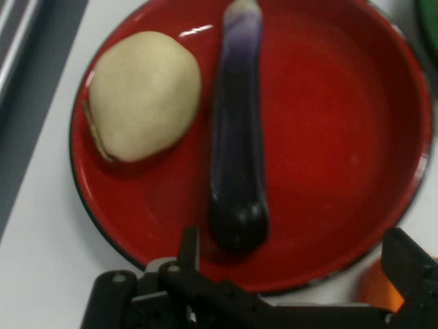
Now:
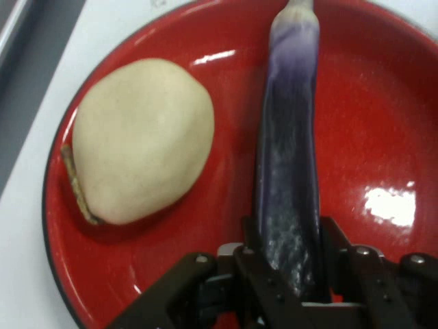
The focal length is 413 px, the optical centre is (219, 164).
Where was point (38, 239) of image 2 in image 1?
[68, 177]
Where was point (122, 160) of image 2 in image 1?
[128, 111]
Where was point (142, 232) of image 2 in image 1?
[147, 169]
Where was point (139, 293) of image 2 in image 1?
[147, 214]
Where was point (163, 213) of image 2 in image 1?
[164, 155]
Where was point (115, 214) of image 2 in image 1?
[125, 153]
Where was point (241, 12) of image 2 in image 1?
out of view
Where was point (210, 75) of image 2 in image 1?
[199, 41]
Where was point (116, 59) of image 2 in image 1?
[121, 31]
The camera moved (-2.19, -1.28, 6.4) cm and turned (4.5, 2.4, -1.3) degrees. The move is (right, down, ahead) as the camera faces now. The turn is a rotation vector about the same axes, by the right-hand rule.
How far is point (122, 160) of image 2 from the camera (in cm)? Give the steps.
Same point in image 1: (128, 111)
Lens distortion: small
Corrected for the turn = (128, 111) rotated by (-4.5, -2.4, 1.3) degrees = (111, 141)
Shift in y = 141 - 160 = -19 px
Pixels from centre = 141 - 164 = -23 px
Depth = (focal length * move down - pixels from centre * move ahead) / shift = (413 * (-1.28) - (-23) * 6.4) / (-19) = (-528.64 - (-147.2)) / (-19) = -381.44 / (-19) = 20.1 cm
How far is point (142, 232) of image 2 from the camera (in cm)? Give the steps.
Same point in image 1: (147, 169)
Lens distortion: small
Corrected for the turn = (147, 169) rotated by (-4.5, -2.4, 1.3) degrees = (128, 200)
Shift in y = 200 - 232 = -32 px
Pixels from centre = 200 - 164 = 36 px
Depth = (focal length * move down - pixels from centre * move ahead) / shift = (413 * (-1.28) - 36 * 6.4) / (-32) = (-528.64 - 230.4) / (-32) = -759.04 / (-32) = 23.7 cm
